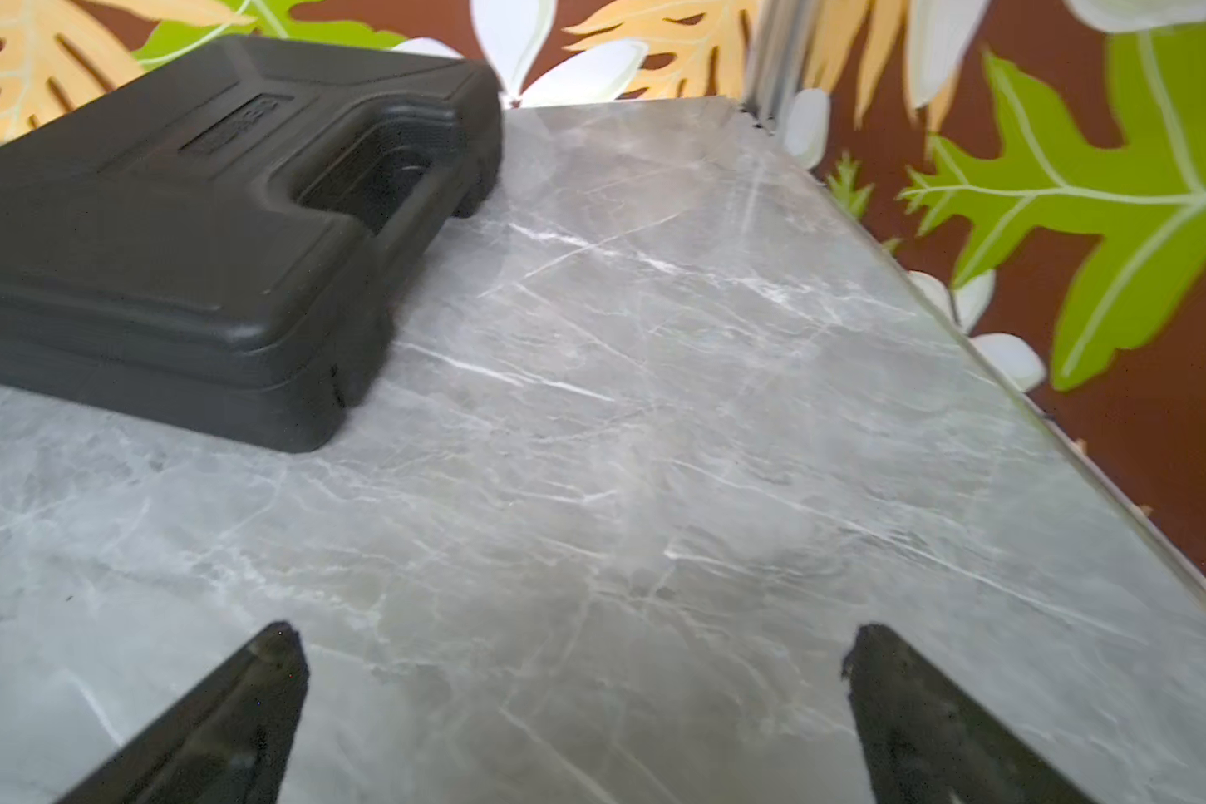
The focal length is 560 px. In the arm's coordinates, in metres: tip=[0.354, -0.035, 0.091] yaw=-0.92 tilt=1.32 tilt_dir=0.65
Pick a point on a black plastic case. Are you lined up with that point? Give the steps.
Black plastic case: pixel (166, 234)
Where the gripper would land if lowered straight down: (573, 789)
Offset right in the picture ≈ -0.148 m
Offset up in the picture ≈ 0.135 m
Picture right, in the arm's axes = (cos(yaw), sin(yaw)) = (cos(-0.92), sin(-0.92)) = (0.606, -0.796)
Picture up, in the arm's axes = (-sin(yaw), cos(yaw)) = (0.796, 0.606)
Move = offset right · picture right + offset up · picture up = -0.148 · (0.606, -0.796) + 0.135 · (0.796, 0.606) = (0.018, 0.200) m
Goal = tip + move = (0.354, -0.035) + (0.018, 0.200) = (0.372, 0.165) m
Length of the move = √(0.018² + 0.200²) = 0.201 m
Lined up (within 0.02 m)? 0.201 ≥ 0.02, so no
